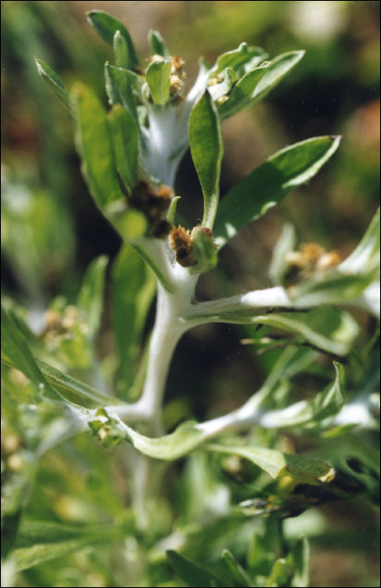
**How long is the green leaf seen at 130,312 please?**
20 millimetres.

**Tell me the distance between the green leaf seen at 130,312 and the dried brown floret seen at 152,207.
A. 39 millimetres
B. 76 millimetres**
A. 39 millimetres

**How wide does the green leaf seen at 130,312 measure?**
4 millimetres.

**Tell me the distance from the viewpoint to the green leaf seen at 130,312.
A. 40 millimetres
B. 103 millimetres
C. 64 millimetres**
B. 103 millimetres

